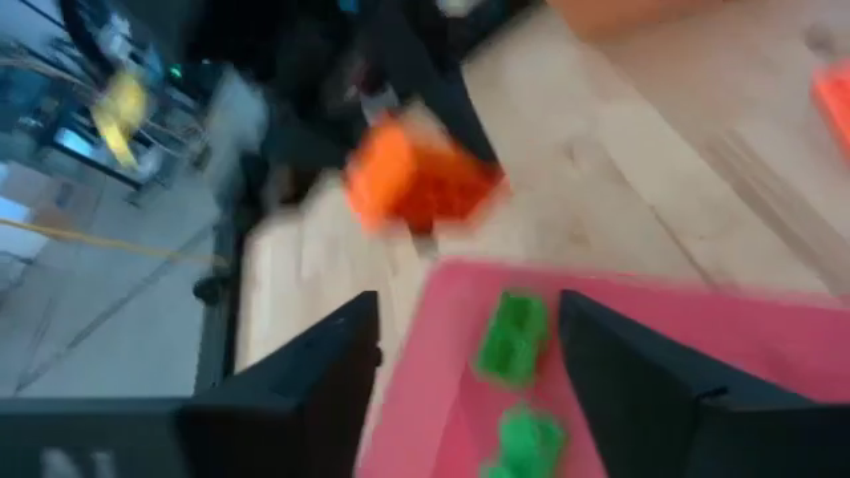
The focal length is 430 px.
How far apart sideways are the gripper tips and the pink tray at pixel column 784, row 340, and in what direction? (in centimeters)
17.6 centimeters right
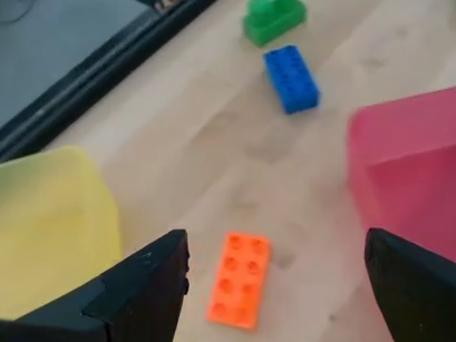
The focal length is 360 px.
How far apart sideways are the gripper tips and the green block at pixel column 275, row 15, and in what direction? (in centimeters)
2.2 centimeters right
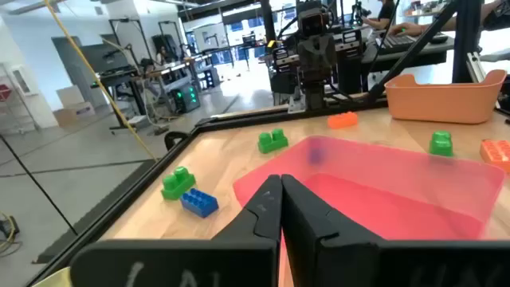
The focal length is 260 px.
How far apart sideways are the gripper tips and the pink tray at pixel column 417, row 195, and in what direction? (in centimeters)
20.2 centimeters right
